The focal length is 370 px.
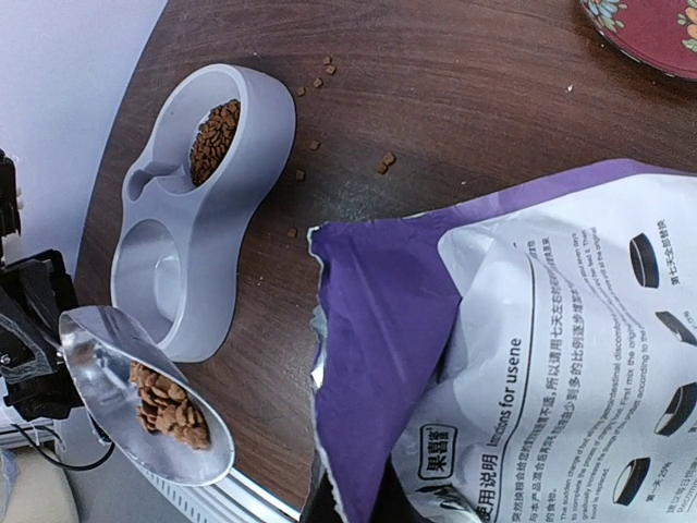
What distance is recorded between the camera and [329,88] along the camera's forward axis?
0.304 m

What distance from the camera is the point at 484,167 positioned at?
24.6 centimetres

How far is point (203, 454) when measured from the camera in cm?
11.7

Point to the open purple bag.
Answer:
(468, 327)

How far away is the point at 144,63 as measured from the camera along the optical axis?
0.450 m

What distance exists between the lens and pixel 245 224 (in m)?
0.327

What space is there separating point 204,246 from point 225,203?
42mm

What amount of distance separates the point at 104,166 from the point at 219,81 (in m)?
0.299

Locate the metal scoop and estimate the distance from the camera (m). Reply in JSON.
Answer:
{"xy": [109, 360], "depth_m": 0.142}

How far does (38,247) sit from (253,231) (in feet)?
1.382

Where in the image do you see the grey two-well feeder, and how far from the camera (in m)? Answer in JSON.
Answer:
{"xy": [245, 218], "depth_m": 0.323}

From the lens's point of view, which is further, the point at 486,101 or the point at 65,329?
the point at 486,101

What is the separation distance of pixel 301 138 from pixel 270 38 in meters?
0.140

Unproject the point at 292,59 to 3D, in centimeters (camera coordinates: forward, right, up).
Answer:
(32.5, -6.1, 19.7)

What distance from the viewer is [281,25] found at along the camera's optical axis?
33.7cm

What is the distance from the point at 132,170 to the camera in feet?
1.113

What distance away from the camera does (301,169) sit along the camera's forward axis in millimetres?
309

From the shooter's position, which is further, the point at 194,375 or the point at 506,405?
the point at 194,375

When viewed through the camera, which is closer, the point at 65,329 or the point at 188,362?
the point at 65,329

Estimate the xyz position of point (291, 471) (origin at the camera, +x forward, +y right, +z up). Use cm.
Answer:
(29.4, -5.7, -19.2)
